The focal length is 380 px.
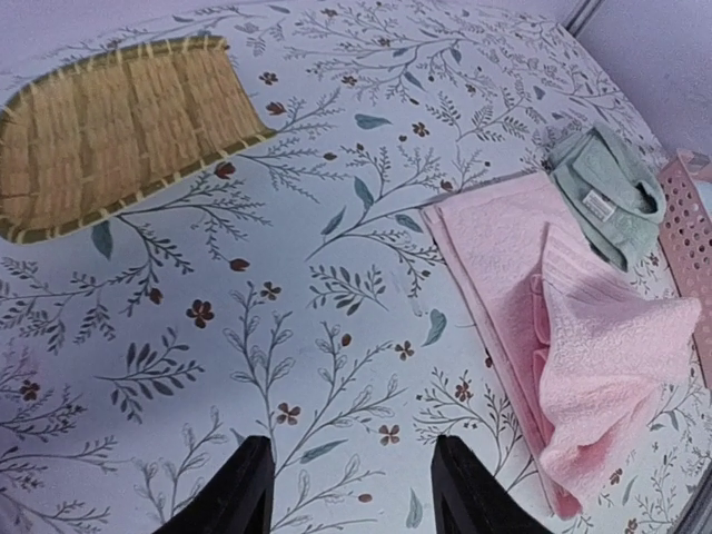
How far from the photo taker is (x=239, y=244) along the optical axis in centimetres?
23.9

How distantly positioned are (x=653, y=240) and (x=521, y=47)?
0.327 meters

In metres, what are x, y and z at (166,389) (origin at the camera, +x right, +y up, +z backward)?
(-0.107, -0.074, -0.193)

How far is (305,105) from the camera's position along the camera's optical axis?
29.9cm

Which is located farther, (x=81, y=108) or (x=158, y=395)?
(x=81, y=108)

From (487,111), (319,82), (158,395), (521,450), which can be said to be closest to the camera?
(158,395)

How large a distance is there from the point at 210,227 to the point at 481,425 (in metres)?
0.223

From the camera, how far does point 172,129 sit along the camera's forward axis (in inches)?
9.56

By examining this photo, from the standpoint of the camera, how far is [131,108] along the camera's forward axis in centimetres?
24.6

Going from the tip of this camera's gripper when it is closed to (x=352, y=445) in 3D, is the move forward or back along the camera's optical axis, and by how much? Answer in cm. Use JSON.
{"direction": "forward", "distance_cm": 11.2}

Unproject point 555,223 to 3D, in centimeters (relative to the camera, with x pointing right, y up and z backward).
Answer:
(18.2, 3.5, -30.7)

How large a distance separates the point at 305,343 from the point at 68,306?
0.513ft

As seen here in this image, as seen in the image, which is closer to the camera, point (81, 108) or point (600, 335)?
point (600, 335)

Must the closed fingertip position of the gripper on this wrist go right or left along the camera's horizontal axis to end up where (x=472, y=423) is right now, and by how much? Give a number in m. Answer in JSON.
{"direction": "right", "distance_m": 0.079}

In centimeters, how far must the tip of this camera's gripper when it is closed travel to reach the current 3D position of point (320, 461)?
12.4

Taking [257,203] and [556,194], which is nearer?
[257,203]

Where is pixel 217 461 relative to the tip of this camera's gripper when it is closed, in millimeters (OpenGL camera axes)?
(-76, -61, -91)

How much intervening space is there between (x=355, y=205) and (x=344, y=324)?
8.8 cm

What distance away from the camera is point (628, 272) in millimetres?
322

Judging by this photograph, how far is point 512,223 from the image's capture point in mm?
291

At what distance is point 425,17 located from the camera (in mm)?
413

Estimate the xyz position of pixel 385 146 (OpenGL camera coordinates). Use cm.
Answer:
(2.7, 9.5, -30.1)

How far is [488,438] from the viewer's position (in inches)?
8.86

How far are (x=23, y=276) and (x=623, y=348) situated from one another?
404 millimetres

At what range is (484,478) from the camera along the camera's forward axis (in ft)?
0.231

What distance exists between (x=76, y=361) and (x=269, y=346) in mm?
124

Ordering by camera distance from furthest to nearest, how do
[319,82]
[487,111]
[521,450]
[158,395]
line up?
[487,111]
[319,82]
[521,450]
[158,395]
